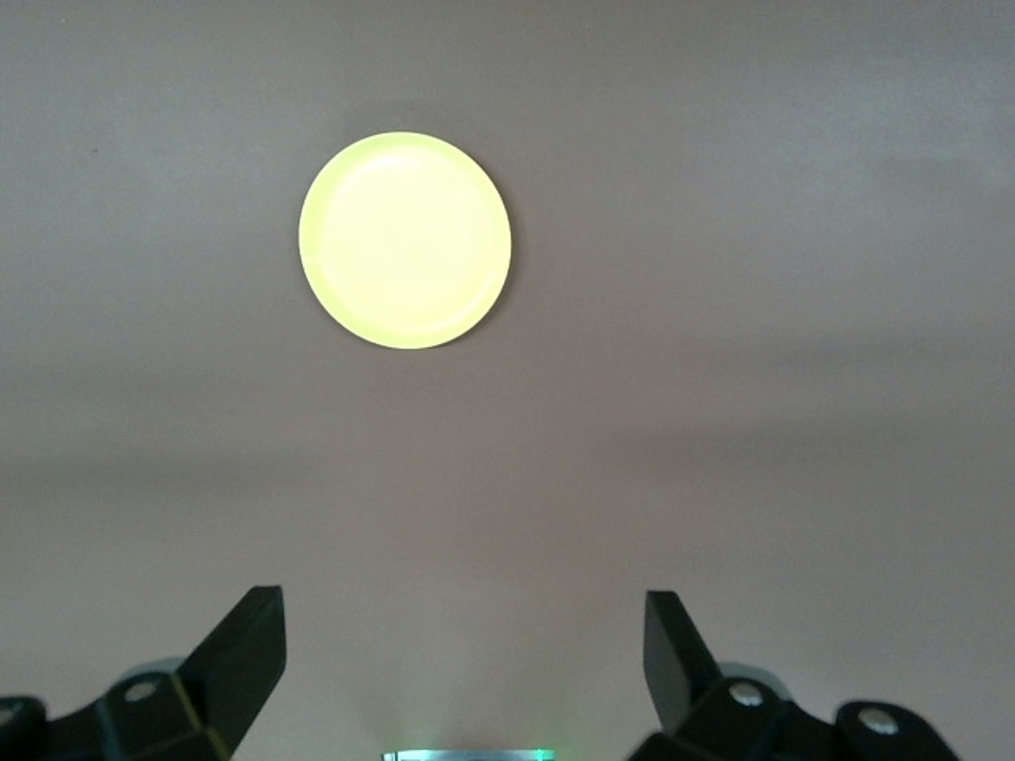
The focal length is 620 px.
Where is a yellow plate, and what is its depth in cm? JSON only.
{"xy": [403, 221], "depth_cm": 54.2}
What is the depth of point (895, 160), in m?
0.529
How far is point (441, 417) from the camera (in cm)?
59.1
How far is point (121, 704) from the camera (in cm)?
10.2
